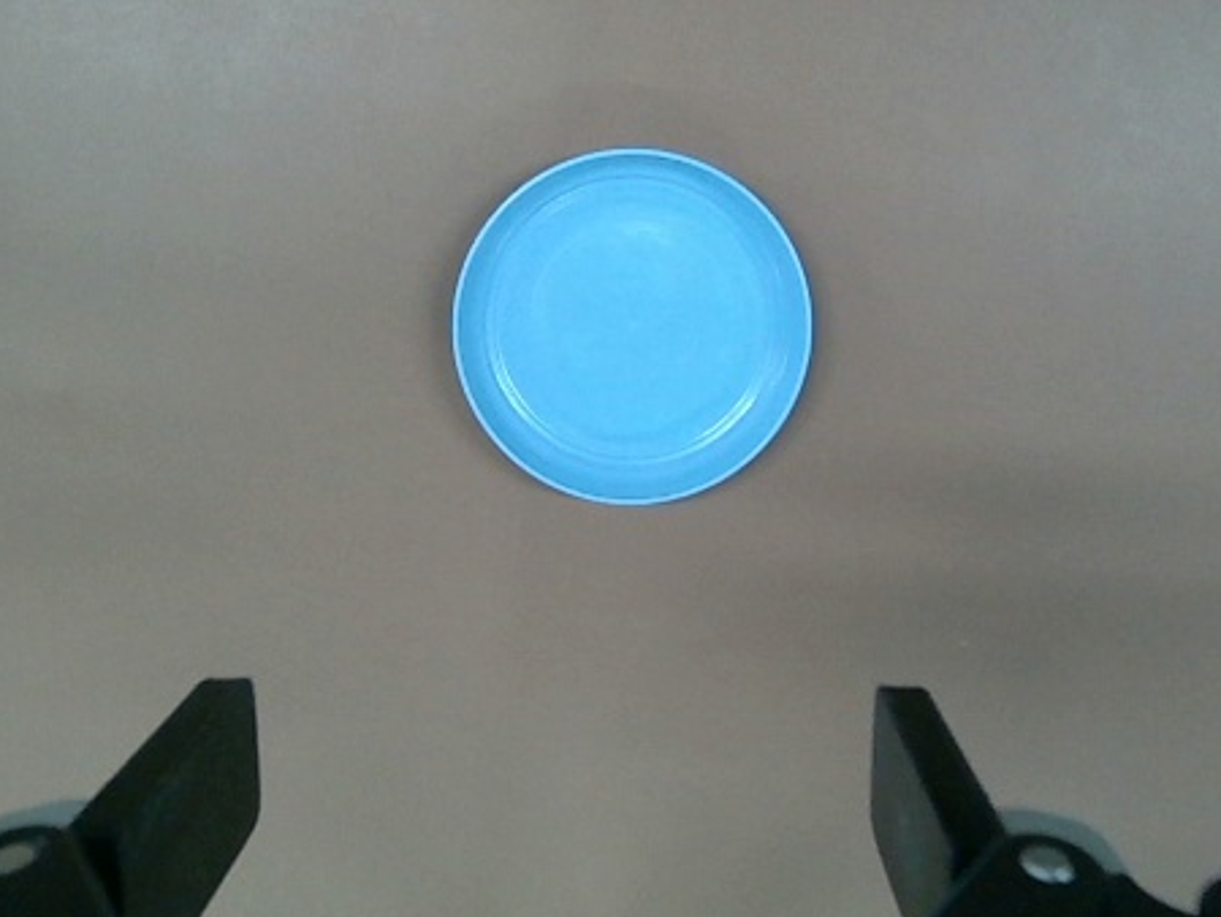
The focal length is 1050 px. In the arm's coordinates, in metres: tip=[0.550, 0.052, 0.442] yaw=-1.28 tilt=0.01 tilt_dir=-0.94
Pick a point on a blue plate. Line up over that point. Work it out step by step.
Blue plate: at (633, 307)
Where the gripper would land: (608, 346)
Error right in the image: about 0.015 m
Error up in the image: about 0.022 m
Image right, in the arm's axes = (cos(yaw), sin(yaw)) = (cos(-1.28), sin(-1.28)) = (0.287, -0.958)
Image up, in the arm's axes = (-sin(yaw), cos(yaw)) = (0.958, 0.287)
Move = error right * image right + error up * image up = 0.015 * (0.287, -0.958) + 0.022 * (0.958, 0.287) = (0.025, -0.008) m
Goal = tip + move = (0.550, 0.052) + (0.025, -0.008) = (0.575, 0.044) m
Length of the move = sqrt(0.025^2 + (-0.008)^2) = 0.026 m
Already lined up (within 0.02 m)? 0.026 >= 0.02, so no
